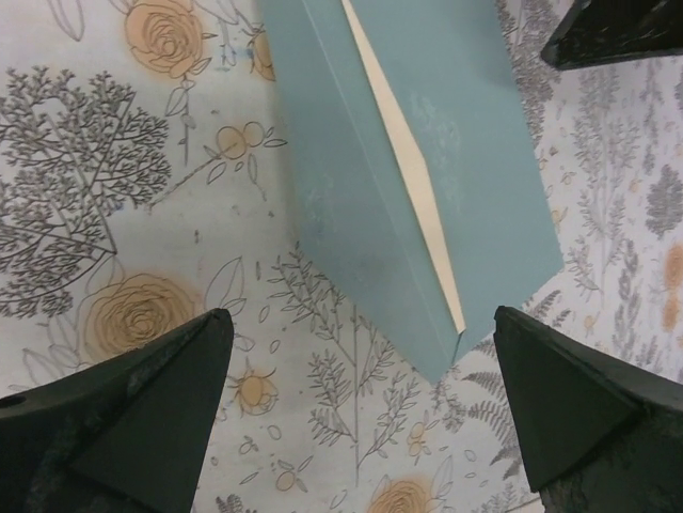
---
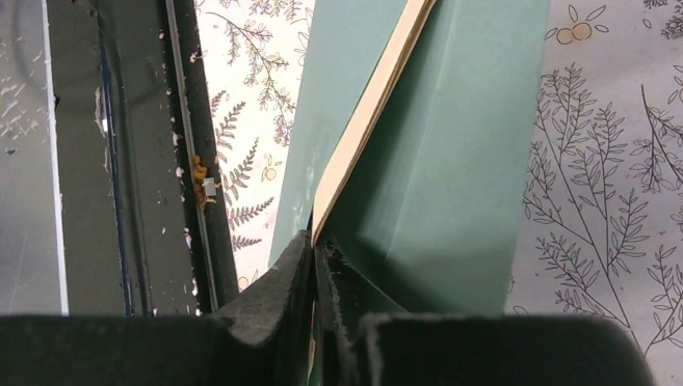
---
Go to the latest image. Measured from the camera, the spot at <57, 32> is 38 centimetres away.
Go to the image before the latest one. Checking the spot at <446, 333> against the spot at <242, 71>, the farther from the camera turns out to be the spot at <446, 333>.
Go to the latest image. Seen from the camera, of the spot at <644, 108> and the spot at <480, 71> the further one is the spot at <644, 108>.
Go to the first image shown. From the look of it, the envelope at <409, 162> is 23 centimetres from the camera.
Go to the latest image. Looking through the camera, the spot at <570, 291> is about 23 centimetres away.
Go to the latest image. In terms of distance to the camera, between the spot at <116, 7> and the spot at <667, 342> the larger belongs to the spot at <116, 7>.
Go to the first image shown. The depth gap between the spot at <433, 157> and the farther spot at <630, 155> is 9 centimetres.
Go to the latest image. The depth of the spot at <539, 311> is 23 centimetres.
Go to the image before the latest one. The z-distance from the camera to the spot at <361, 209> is 22 centimetres.
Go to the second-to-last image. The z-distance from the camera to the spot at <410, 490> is 25 centimetres.
